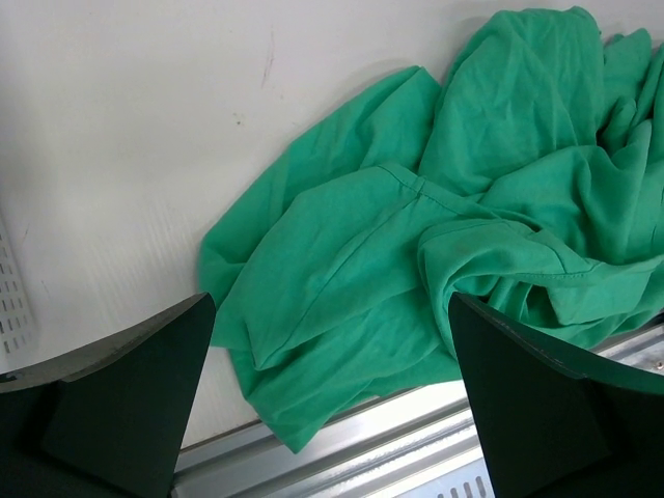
<question>Distance the end effector must still advance to come level with the green garment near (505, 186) in millimetres? No need to be exact. Format: JSON</question>
<answer>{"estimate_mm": 115}</answer>
<question>Does the end effector need a leftward or rightward shift to align with the green garment? Format: JSON</question>
<answer>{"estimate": "right"}</answer>
